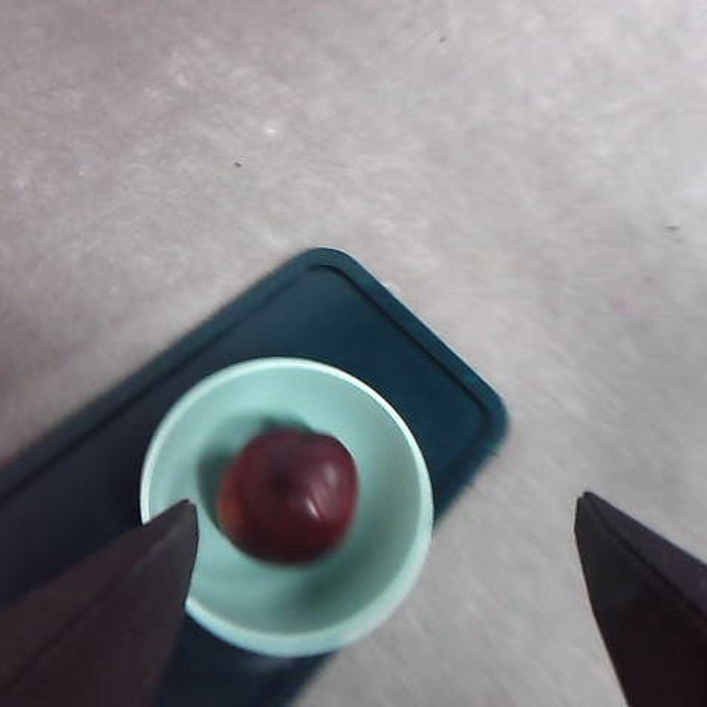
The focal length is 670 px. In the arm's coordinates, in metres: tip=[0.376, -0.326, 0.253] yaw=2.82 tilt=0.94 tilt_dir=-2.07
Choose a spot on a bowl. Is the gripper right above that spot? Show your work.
Bowl: pixel (386, 508)
Going straight down, the gripper lands at: (282, 670)
Offset right in the image ≈ 0.042 m
Offset up in the image ≈ 0.068 m
Image right, in the arm's axes = (cos(yaw), sin(yaw)) = (cos(2.82), sin(2.82)) = (-0.949, 0.316)
Image up, in the arm's axes = (-sin(yaw), cos(yaw)) = (-0.316, -0.949)
Move = offset right × image right + offset up × image up = 0.042 × (-0.949, 0.316) + 0.068 × (-0.316, -0.949) = (-0.061, -0.051) m
New position = tip + move = (0.376, -0.326) + (-0.061, -0.051) = (0.315, -0.377) m
Distance to move = √((-0.061)² + (-0.051)²) = 0.080 m
Lined up (within 0.02 m)? 0.080 ≥ 0.02, so no
